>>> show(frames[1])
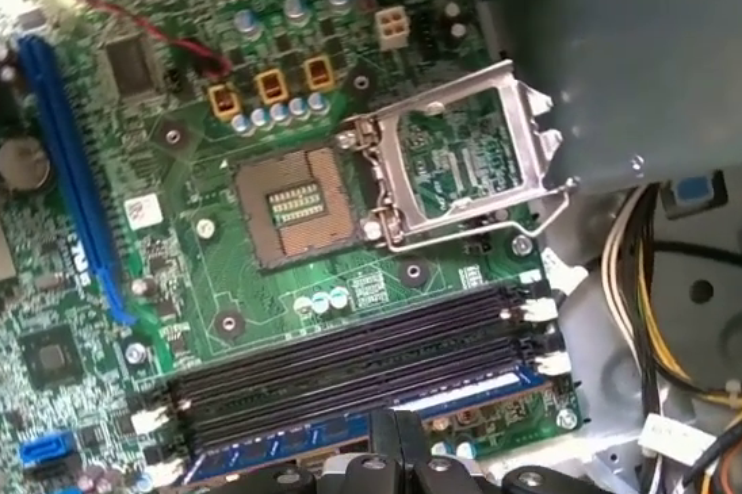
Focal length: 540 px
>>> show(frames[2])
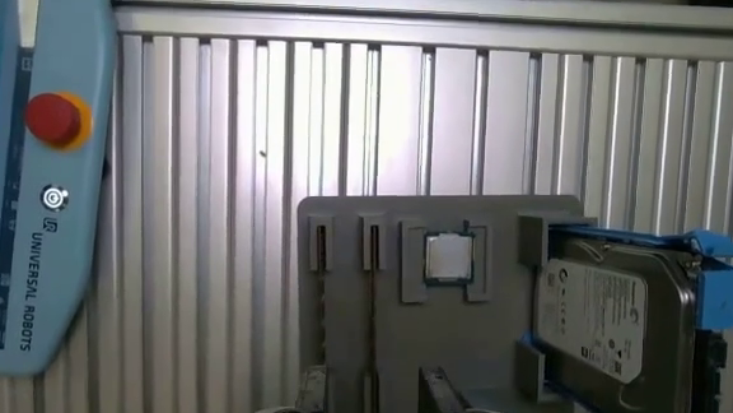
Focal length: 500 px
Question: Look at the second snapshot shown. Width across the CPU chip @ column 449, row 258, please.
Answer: 1.3 inches.

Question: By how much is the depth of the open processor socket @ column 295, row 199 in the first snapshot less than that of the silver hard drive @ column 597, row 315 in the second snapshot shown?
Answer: 3.2 inches.

